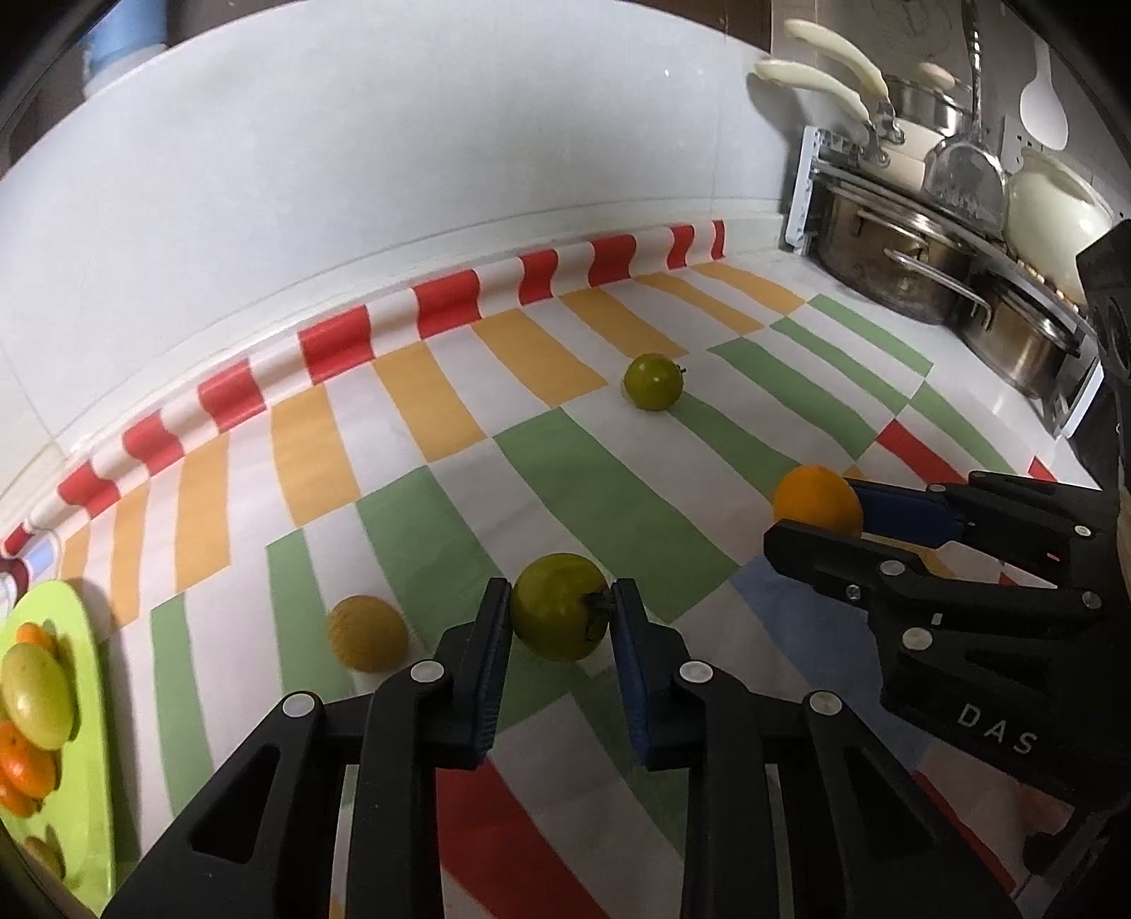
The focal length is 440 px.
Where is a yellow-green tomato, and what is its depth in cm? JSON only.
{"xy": [559, 619], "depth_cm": 10.5}
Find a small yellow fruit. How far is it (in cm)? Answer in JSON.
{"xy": [366, 632], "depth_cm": 11.7}
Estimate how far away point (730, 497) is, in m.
0.176
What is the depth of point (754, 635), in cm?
13.4
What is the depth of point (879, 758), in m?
0.047
